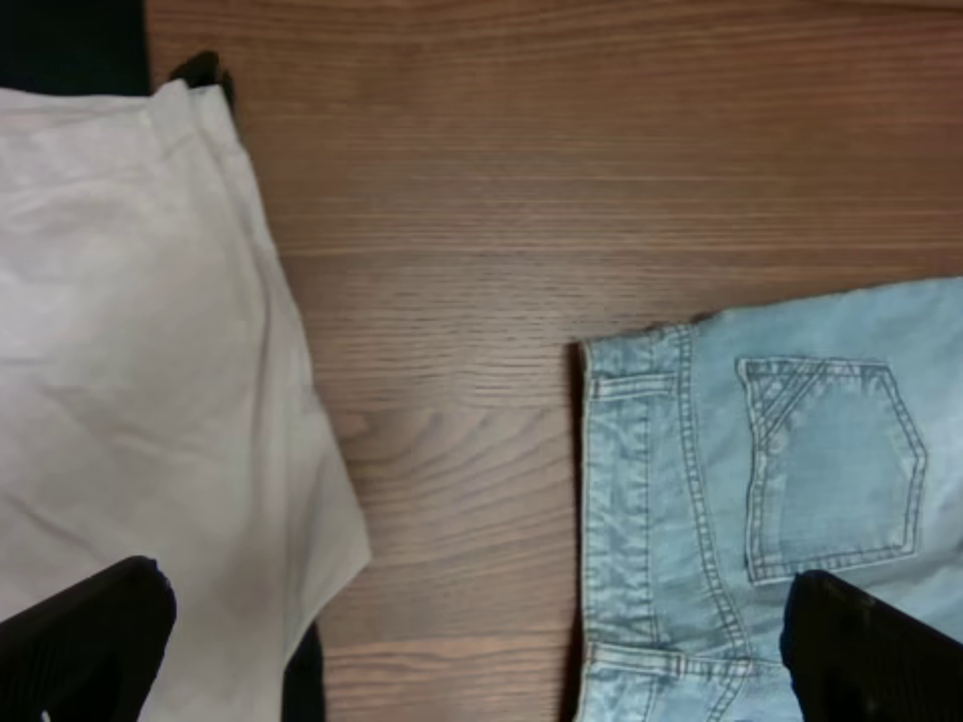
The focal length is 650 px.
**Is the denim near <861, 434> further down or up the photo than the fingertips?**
up

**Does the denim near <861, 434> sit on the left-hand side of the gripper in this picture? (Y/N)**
N

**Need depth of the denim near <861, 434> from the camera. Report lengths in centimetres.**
40.6

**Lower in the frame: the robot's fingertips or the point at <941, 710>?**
the point at <941, 710>

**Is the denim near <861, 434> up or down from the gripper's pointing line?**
down

